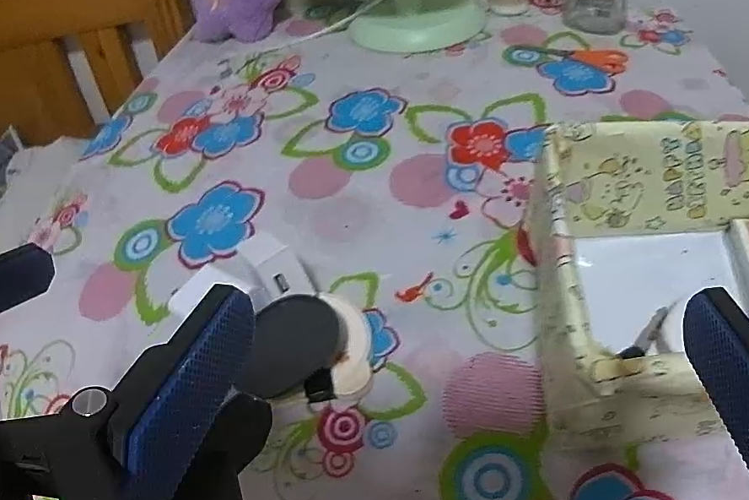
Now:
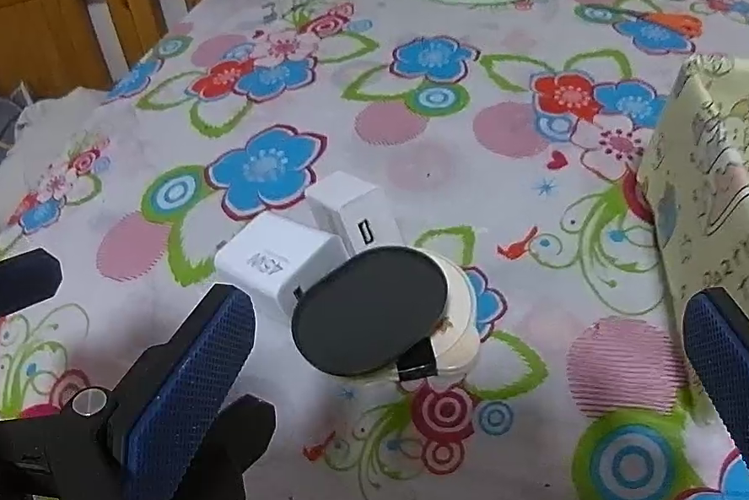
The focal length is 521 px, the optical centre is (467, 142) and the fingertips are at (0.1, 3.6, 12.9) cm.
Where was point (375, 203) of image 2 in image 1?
[289, 259]
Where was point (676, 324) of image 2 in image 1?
[542, 361]
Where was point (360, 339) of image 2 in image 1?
[275, 368]
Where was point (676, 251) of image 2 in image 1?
[540, 297]
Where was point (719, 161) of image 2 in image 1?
[551, 230]
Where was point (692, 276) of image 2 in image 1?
[543, 323]
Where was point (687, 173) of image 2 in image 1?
[543, 232]
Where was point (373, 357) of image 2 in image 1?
[282, 383]
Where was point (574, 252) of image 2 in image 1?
[463, 295]
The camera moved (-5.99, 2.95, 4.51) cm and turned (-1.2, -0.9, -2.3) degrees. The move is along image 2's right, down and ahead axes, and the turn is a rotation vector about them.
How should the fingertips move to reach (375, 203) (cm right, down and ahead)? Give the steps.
In image 1: (289, 259)
Lens distortion: too large to triangulate
Depth ≈ 24.6 cm
Right of the camera = (x − centre x) × depth ÷ focal length = (375 − 467) × 24.6 ÷ 521 = -4.3 cm
Down from the camera = (y − centre y) × depth ÷ focal length = (203 − 142) × 24.6 ÷ 521 = 2.9 cm
From the fingertips = (right, down, depth) − fingertips = (-4.3, 2.9, 24.6) − (0.1, 3.6, 12.9) = (-4.4, -0.7, 11.7) cm
Between the fingers? no
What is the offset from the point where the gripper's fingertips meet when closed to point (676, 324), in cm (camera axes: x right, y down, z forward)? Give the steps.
In image 1: (542, 361)
Lens distortion: too large to triangulate
Depth ≈ 23.5 cm
Right of the camera ≈ 10.5 cm
Down from the camera ≈ 9.1 cm
From the fingertips = (right, down, depth) − fingertips = (10.5, 9.1, 23.5) − (0.1, 3.6, 12.9) = (10.4, 5.5, 10.6) cm
Between the fingers? no
